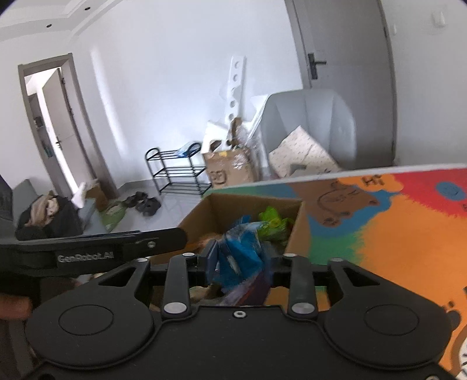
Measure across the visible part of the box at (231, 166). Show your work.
Real size ≈ 41.0 cm
Edge pixels: (206, 171), (251, 163)
Size in pixels = √((251 − 206)² + (171 − 163)²) = 46 px
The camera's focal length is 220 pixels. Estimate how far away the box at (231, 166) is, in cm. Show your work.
Distance from the camera = focal length × real size ÷ size in pixels = 220 × 41.0 ÷ 46 = 196.1 cm
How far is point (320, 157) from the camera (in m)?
0.999
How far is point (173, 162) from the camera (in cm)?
230.8
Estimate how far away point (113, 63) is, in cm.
181.7
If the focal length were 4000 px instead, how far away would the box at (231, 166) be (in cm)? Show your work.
Distance from the camera = focal length × real size ÷ size in pixels = 4000 × 41.0 ÷ 46 = 3565.2 cm
